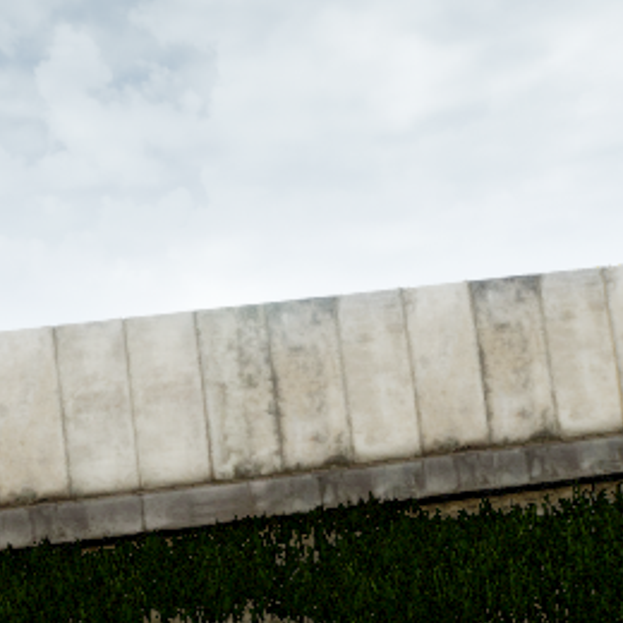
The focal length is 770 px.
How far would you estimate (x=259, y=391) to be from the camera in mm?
13282

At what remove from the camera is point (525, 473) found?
1391 centimetres

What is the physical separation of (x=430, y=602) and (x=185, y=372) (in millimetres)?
6128

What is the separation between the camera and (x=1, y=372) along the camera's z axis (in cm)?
1260

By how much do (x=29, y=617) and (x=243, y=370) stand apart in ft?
17.7

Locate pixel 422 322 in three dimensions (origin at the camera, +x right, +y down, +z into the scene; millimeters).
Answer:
(1901, 199, 13783)

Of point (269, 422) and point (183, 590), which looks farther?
point (269, 422)

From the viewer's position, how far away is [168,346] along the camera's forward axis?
1307 cm

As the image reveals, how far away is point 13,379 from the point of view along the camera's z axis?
12634mm

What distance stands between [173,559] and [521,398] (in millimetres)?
6806

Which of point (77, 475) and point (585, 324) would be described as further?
point (585, 324)

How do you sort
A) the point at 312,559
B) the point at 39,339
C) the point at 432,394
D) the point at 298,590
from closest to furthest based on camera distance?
the point at 298,590
the point at 312,559
the point at 39,339
the point at 432,394

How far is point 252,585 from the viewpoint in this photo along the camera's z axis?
9.72 metres

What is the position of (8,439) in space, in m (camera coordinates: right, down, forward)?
(-5.15, 2.18, 12.58)

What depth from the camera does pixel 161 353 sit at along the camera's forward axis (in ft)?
42.8

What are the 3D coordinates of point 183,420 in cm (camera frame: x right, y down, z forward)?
(-225, 188, 1306)

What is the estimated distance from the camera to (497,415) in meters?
13.9

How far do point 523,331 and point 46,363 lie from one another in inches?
330

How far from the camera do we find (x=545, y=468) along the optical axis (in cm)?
1397

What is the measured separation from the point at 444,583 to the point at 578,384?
6540 mm

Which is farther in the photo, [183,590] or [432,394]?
[432,394]

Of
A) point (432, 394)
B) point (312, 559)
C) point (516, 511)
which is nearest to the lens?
point (312, 559)

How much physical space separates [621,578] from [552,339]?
599 cm
